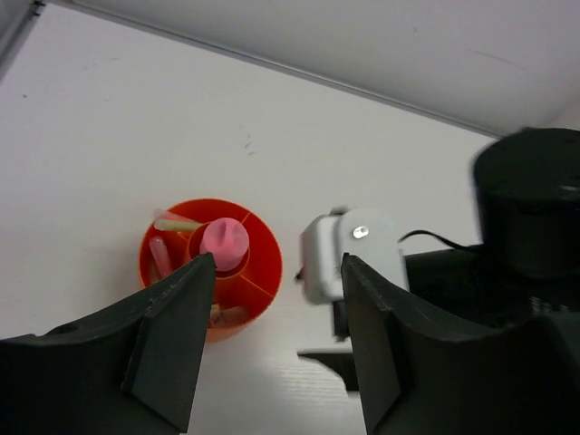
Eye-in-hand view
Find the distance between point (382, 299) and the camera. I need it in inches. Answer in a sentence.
The distance between the lens and point (382, 299) is 3.7 in.
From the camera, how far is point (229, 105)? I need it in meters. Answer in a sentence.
Along the camera's viewing axis, point (229, 105) is 0.617 m out.
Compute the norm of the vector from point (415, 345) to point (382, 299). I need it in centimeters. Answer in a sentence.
The distance of point (415, 345) from point (382, 299) is about 3.1 cm.
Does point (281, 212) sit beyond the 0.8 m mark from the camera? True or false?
False.
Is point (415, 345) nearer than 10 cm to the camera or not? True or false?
True.
